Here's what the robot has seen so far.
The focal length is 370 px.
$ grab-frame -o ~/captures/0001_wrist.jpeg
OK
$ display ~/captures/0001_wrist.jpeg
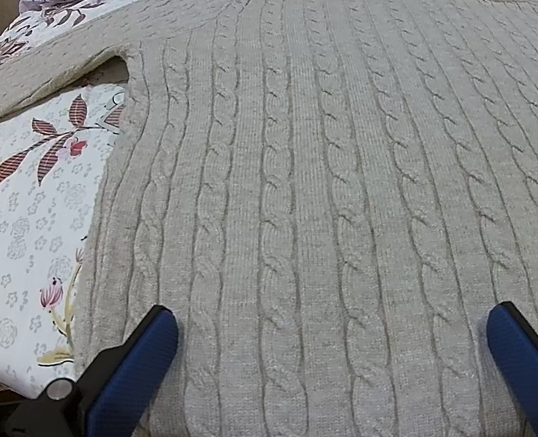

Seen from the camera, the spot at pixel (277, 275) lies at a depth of one hundred twenty millimetres.
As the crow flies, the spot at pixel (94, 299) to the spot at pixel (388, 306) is one hundred one millimetres.
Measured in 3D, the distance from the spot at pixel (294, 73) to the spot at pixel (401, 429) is one hundred sixty-eight millimetres.
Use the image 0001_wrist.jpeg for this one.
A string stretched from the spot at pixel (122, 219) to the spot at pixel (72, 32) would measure two hundred sixty-five millimetres.
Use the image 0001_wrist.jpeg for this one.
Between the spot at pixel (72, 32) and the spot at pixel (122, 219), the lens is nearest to the spot at pixel (122, 219).
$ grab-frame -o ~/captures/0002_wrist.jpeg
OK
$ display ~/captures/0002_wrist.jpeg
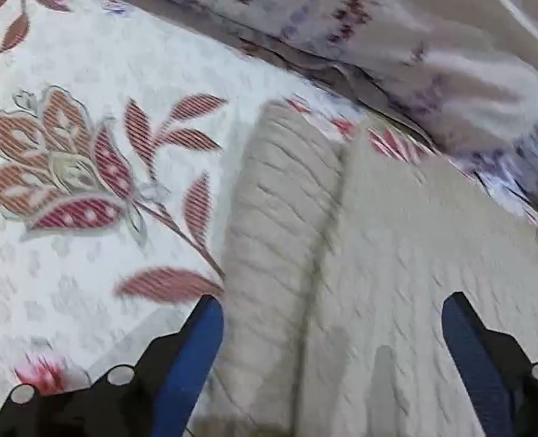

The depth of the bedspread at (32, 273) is one hundred fifteen millimetres.
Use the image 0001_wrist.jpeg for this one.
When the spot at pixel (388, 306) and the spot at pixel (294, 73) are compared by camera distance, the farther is the spot at pixel (294, 73).
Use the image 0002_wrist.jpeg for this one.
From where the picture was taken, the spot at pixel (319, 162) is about one hundred ninety-seven millimetres away.
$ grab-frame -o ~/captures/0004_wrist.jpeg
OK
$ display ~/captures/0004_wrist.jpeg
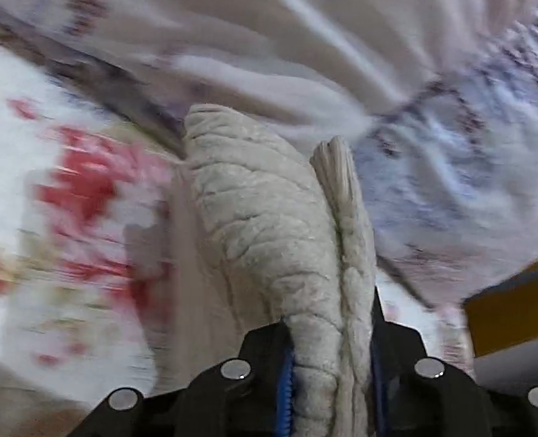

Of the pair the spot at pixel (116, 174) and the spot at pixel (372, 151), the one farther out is the spot at pixel (372, 151).
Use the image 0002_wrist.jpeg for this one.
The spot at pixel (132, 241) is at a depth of one hundred forty-one millimetres.
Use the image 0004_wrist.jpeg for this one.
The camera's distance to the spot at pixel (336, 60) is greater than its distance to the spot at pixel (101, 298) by forty-five millimetres.
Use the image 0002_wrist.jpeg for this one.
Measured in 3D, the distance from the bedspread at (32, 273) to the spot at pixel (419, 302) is one hundred eighty-six millimetres.
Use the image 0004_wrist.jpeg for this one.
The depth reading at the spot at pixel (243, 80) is two hundred eleven millimetres.
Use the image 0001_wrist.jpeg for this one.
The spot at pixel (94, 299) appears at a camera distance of one hundred twenty-one millimetres.
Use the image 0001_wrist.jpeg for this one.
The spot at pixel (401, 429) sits eighty-five millimetres from the camera.
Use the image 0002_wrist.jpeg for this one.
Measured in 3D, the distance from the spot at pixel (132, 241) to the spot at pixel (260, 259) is fifty-three millimetres.
